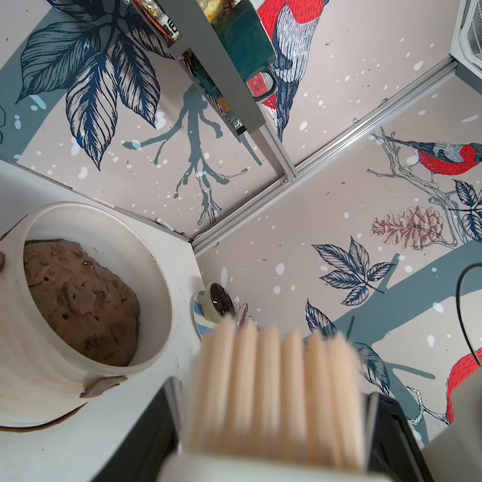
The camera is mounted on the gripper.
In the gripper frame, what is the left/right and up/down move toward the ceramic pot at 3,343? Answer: Shift 0.209 meters to the left and 0.093 meters down.
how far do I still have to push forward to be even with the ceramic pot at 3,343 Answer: I'd say 0.106 meters.
